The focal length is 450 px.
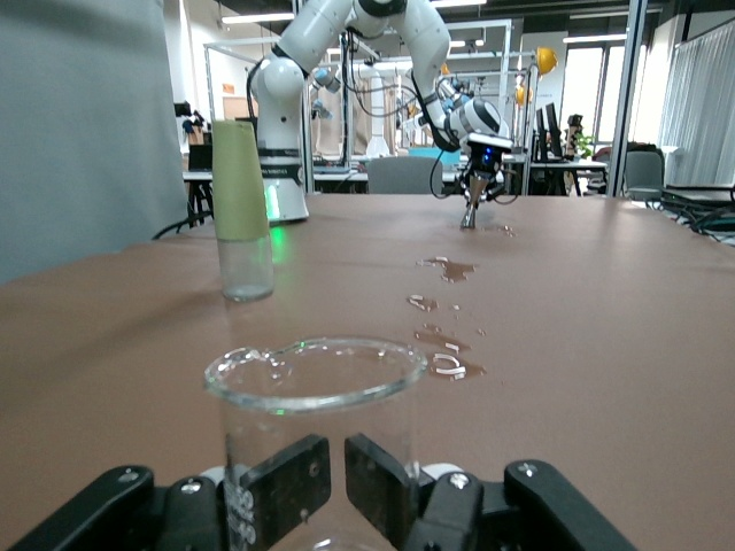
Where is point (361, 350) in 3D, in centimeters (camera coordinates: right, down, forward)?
(-0.3, 2.2, 13.6)

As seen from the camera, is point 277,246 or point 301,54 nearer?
point 277,246

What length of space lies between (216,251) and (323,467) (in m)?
0.852

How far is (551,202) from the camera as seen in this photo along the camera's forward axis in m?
1.511

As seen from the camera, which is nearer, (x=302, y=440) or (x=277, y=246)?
(x=302, y=440)

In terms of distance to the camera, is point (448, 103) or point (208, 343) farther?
point (448, 103)

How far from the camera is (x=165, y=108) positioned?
1889mm

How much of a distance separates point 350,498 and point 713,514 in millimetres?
274

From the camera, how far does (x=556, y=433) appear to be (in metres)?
0.331

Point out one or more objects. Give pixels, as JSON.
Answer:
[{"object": "cup", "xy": [316, 396]}]

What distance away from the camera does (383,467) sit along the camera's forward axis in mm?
100

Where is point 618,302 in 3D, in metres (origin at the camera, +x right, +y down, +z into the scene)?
(0.333, 0.034, 0.592)

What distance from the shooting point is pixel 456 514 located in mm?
101

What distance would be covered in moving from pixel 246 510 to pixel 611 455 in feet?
0.973

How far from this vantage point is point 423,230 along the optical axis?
1.079 m

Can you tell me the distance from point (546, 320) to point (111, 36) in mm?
1800

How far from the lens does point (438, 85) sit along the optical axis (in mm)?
1200

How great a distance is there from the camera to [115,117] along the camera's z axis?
5.310 feet
